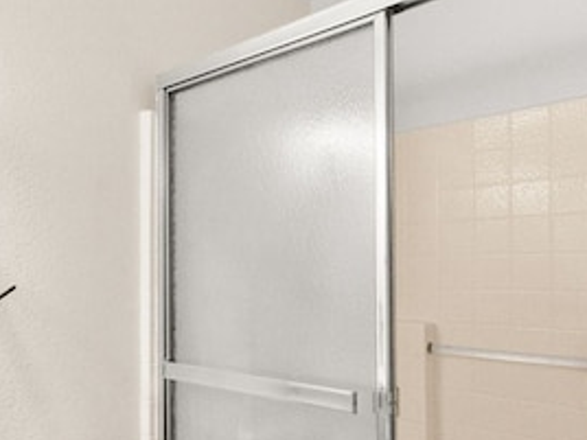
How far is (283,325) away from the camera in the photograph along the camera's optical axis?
4.93 ft

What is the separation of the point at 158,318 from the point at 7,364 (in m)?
0.46

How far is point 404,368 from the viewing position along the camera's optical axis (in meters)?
2.25

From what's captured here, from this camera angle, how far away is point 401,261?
2326 millimetres

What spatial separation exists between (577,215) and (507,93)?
0.46m

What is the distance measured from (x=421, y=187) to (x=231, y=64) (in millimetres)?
957

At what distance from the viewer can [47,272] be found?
152 centimetres

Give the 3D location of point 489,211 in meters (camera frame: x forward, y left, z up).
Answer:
(2.19, -0.61, 0.02)

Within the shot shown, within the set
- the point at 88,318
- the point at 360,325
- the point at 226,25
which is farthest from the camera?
the point at 226,25

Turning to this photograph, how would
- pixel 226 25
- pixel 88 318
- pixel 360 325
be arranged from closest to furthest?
1. pixel 360 325
2. pixel 88 318
3. pixel 226 25

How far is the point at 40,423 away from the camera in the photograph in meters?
1.46

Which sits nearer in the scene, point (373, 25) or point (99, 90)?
point (373, 25)

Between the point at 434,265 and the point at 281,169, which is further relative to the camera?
the point at 434,265

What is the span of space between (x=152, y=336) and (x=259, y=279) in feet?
1.40

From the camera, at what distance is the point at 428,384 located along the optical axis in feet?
7.21

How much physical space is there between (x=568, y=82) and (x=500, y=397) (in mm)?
993

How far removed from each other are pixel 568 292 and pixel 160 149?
50.8 inches

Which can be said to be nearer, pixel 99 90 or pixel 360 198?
pixel 360 198

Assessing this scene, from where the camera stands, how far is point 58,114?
1.59 metres

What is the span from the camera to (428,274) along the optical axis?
228 centimetres

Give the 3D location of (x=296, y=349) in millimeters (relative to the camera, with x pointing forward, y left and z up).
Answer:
(1474, 2, -312)

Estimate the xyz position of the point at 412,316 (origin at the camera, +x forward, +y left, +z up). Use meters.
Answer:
(2.28, -0.40, -0.35)

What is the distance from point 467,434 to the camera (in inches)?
83.7
